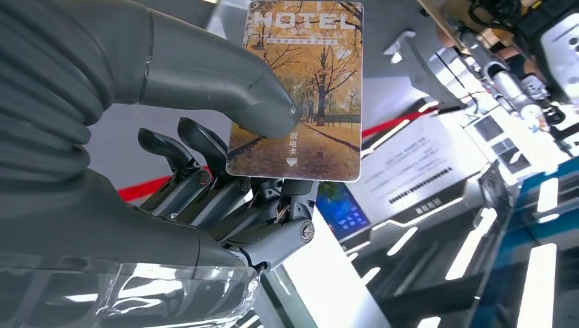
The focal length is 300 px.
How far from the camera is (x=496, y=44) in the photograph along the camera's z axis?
5.509 ft

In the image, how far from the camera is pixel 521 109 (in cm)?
150.9

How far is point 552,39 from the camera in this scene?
1331mm

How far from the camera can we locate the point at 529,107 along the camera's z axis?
1.490 m
